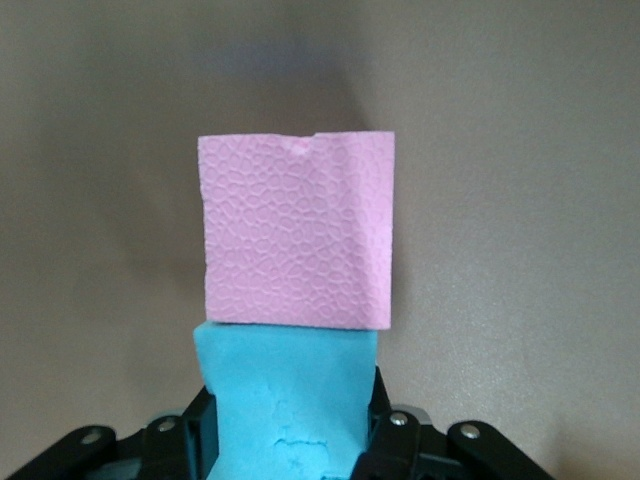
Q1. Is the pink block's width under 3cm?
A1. no

